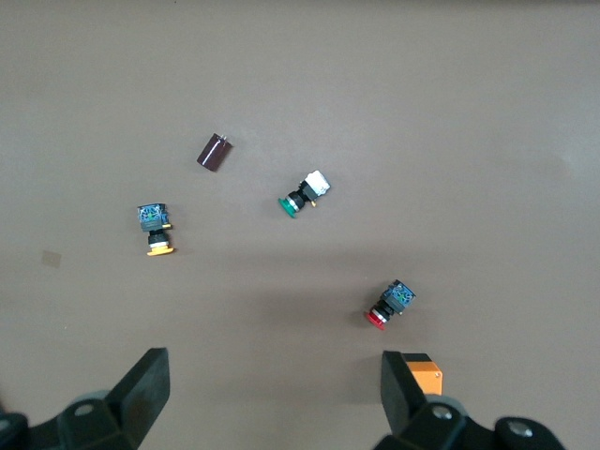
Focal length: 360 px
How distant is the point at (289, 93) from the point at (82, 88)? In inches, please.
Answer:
12.7 inches
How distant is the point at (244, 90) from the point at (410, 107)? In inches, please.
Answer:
10.2 inches
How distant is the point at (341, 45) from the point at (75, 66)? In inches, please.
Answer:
16.2 inches
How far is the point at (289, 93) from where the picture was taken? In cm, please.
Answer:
55.9 centimetres
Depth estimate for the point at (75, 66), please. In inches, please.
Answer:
21.9 inches
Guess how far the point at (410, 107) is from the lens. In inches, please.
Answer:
22.1 inches
